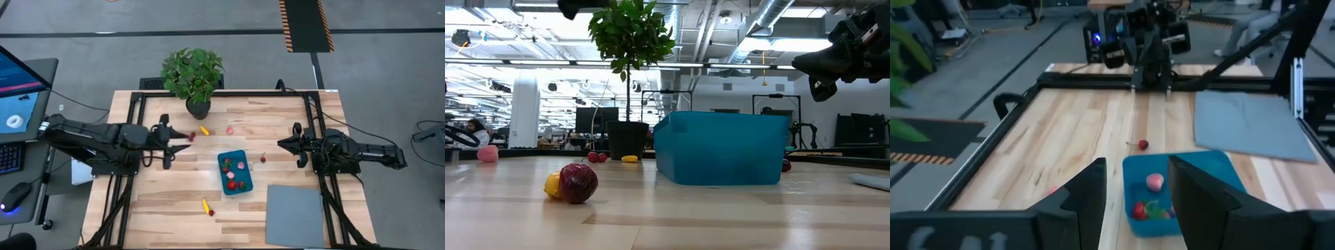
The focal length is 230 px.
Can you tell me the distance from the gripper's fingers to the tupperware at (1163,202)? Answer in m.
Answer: 0.33 meters in a straight line.
